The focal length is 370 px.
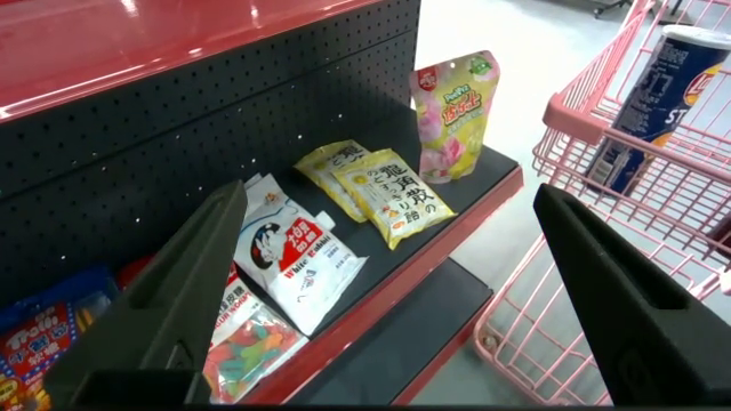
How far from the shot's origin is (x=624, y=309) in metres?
0.085

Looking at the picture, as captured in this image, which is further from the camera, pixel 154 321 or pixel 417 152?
pixel 417 152

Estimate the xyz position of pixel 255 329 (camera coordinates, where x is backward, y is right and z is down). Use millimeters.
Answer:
(-455, -132, 139)

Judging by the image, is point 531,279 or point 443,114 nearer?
point 443,114

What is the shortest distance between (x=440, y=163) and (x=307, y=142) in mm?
244

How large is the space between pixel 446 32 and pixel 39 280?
277.8 centimetres

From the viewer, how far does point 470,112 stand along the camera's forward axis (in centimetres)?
61.7

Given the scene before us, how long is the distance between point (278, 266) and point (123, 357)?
0.436 metres

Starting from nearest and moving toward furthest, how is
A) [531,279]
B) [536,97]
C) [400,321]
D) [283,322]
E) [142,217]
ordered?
[283,322] → [142,217] → [400,321] → [531,279] → [536,97]

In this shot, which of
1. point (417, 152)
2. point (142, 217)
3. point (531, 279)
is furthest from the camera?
point (531, 279)

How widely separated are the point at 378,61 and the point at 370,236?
354 millimetres

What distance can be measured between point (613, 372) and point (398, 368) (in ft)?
2.563

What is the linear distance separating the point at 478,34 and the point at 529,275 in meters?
2.136

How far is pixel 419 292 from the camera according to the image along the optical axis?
92.7cm

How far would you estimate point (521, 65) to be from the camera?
7.554 feet

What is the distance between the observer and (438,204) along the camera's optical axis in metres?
0.612

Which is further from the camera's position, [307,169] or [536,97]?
[536,97]

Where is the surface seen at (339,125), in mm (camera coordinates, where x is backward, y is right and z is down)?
(-722, -47, -174)

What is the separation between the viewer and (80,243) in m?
0.497

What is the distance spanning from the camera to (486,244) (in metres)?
1.163

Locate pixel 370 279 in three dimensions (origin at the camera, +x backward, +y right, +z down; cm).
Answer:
(-53.3, 1.0, 9.2)

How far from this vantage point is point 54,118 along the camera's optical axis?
1.358 feet

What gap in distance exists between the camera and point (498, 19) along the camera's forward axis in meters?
2.791
